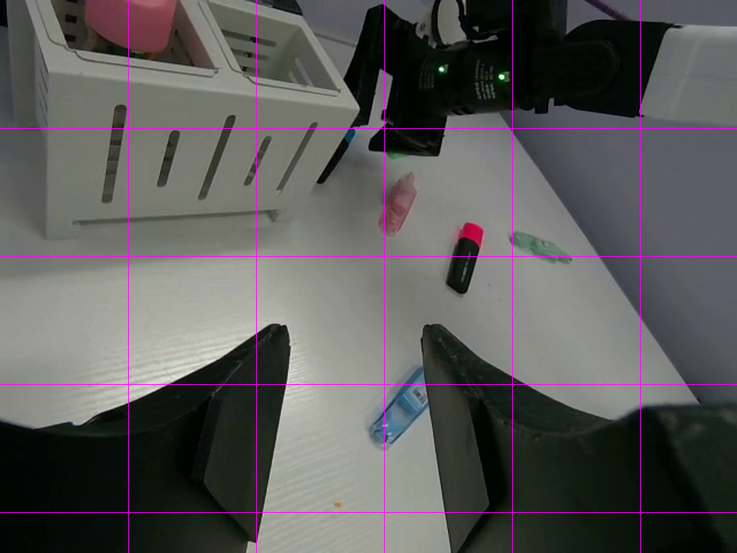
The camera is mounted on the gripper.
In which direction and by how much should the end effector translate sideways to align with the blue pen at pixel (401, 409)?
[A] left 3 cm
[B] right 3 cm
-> [B]
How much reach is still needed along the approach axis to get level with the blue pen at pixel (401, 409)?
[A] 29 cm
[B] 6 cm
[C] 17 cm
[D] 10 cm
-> [B]
